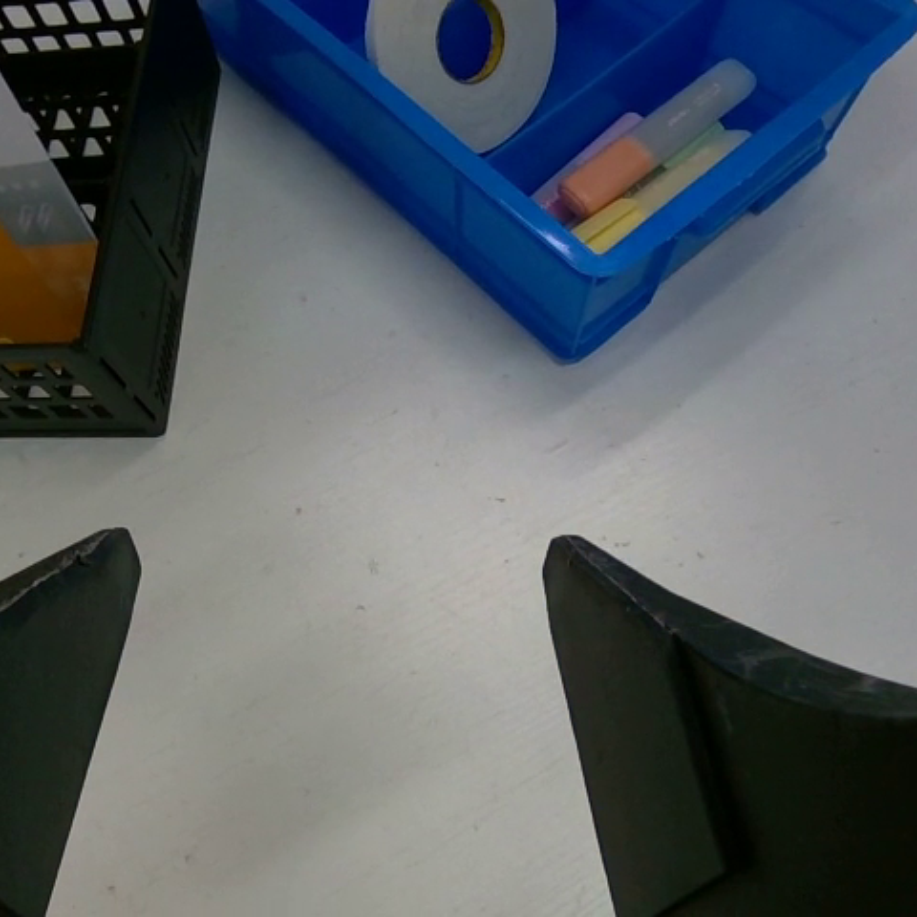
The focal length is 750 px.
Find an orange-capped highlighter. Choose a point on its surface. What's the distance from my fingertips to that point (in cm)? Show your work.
Where the fingertips would meet: at (336, 550), depth ≈ 14.9 cm
Orange-capped highlighter: at (728, 85), depth ≈ 37.1 cm
Ahead = object depth - fingertip depth = 37.1 - 14.9 = 22.2 cm
Right of the fingertips ≈ 18.8 cm
Down from the fingertips ≈ -20.7 cm
Total distance = √(ahead² + right² + down²) = √(22.2² + 18.8² + (-20.7)²) = 35.7 cm
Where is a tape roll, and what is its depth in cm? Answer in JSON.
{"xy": [486, 106], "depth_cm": 38.8}
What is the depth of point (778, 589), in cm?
31.9
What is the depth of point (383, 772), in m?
0.311
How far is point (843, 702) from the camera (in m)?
0.066
